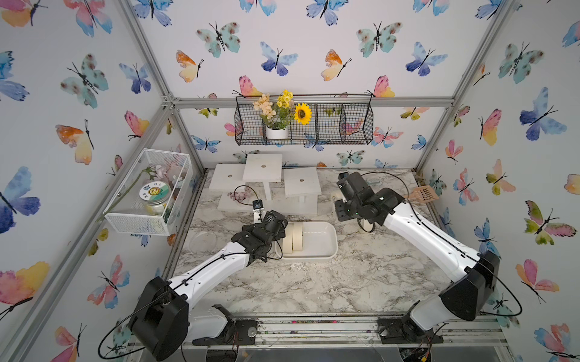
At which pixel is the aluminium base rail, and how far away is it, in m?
(466, 333), 0.758 m
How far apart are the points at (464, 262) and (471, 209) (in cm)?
57.6
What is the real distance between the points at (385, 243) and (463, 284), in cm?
55.3
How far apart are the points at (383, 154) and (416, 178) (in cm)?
22.7
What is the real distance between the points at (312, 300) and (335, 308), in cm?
8.5
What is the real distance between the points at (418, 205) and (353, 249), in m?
0.407
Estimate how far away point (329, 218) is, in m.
1.043
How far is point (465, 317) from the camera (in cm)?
45.1
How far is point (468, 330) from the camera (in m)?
0.768
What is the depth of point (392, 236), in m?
0.984
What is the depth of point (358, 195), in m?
0.580
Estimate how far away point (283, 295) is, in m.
0.831
